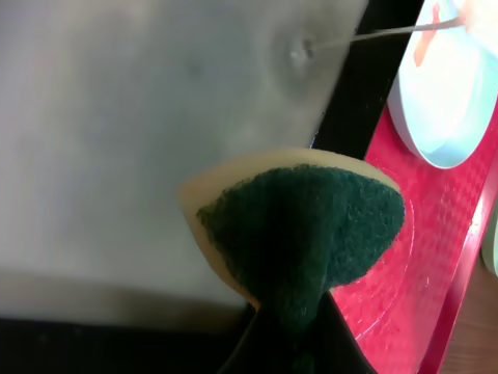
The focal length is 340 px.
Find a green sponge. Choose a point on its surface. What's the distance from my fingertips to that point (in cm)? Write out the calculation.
Where the fingertips would meet: at (297, 307), depth ≈ 9.5 cm
Green sponge: at (303, 223), depth ≈ 7.6 cm
Ahead = object depth - fingertip depth = 7.6 - 9.5 = -1.9 cm
Right of the fingertips ≈ 0.2 cm
Down from the fingertips ≈ -2.6 cm
Total distance = sqrt(ahead^2 + right^2 + down^2) = sqrt((-1.9)^2 + 0.2^2 + (-2.6)^2) = 3.2 cm
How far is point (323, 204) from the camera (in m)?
0.077
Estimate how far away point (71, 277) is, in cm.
14.0
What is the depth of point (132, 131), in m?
0.147
